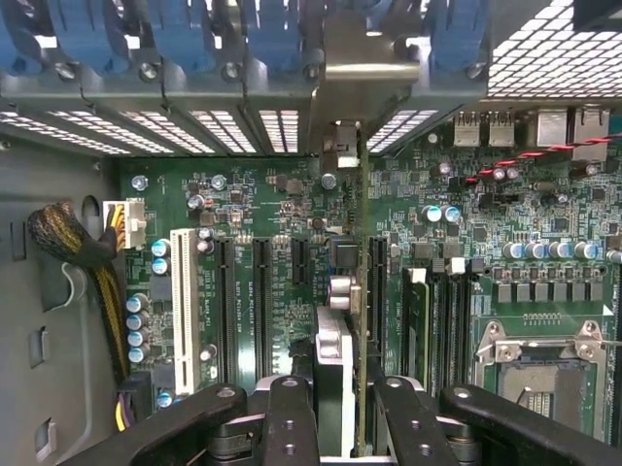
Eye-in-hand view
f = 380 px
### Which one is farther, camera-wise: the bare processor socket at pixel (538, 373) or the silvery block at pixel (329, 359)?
bare processor socket

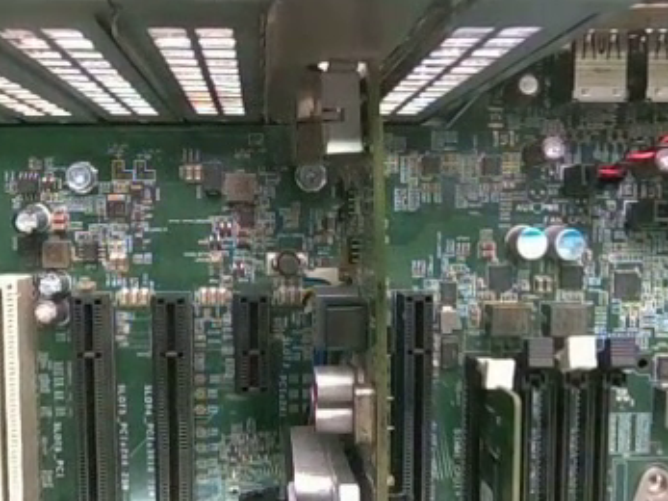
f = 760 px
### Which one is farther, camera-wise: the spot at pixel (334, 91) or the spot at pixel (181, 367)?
spot at pixel (181, 367)

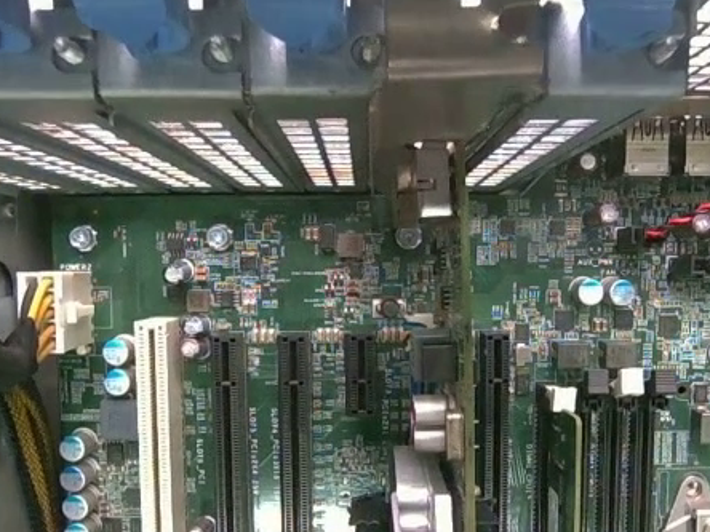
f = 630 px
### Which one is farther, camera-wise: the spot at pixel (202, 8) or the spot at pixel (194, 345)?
spot at pixel (194, 345)

